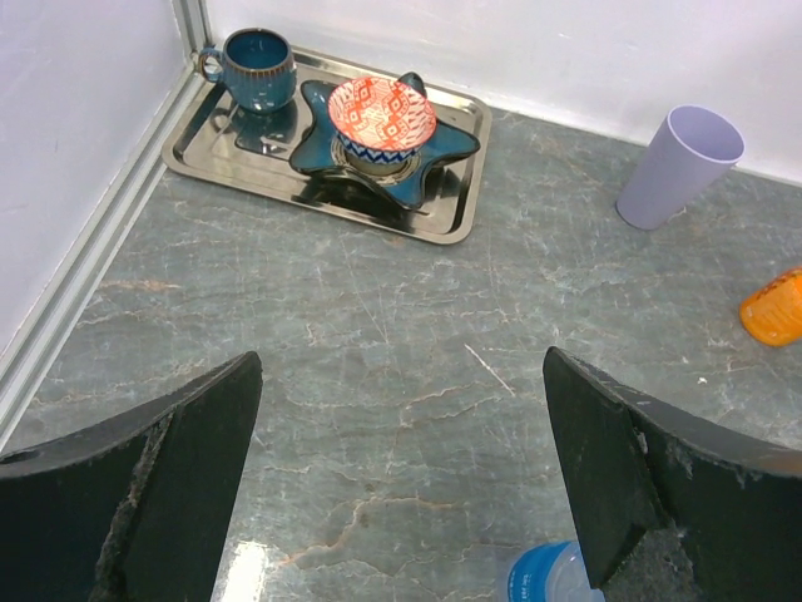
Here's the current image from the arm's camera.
(1) To centre the short orange bottle @ (x=772, y=310) in the next shot, should the wrist yaw right or left?
Options: right | left
Solution: right
(2) With pixel rows counted downward from the top edge, which has the larger row number, the translucent blue bottle @ (x=549, y=573) or the lilac cup?
Options: the lilac cup | the translucent blue bottle
Solution: the translucent blue bottle
(3) Suppose the translucent blue bottle @ (x=549, y=573) is rotated so it points at the short orange bottle @ (x=772, y=310). Does it then point left or right in the camera's view?
Options: left | right
Solution: right
(4) Turn the image upside down: which of the short orange bottle @ (x=772, y=310) or the lilac cup would now appear higher?
Options: the short orange bottle | the lilac cup
Solution: the short orange bottle
(5) If depth keying removed only the more distant of the translucent blue bottle @ (x=549, y=573) and the short orange bottle @ (x=772, y=310), would the short orange bottle @ (x=772, y=310) disappear from the picture?
Options: yes | no
Solution: yes
(6) Is it false that the translucent blue bottle @ (x=549, y=573) is closer to the camera than the lilac cup?
Options: no | yes
Solution: no
